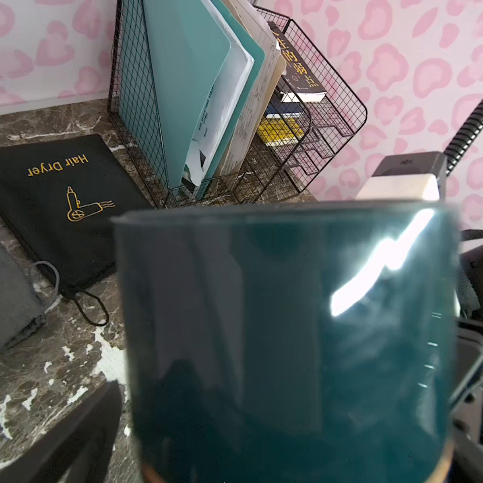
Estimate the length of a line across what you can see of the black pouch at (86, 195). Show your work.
True span ≈ 19.8 cm
Edges: (22, 245), (123, 168)
Span in the image = √((123 − 22)² + (245 − 168)²) = 127 px
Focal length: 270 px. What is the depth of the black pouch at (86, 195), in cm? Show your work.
Depth = focal length × true span ÷ span in the image = 270 × 19.8 ÷ 127 = 42.1 cm
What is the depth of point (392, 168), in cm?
14.0
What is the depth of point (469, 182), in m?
0.62
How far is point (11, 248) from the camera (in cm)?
37.8
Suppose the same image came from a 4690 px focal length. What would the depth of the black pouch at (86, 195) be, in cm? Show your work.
Depth = focal length × true span ÷ span in the image = 4690 × 19.8 ÷ 127 = 731.2 cm
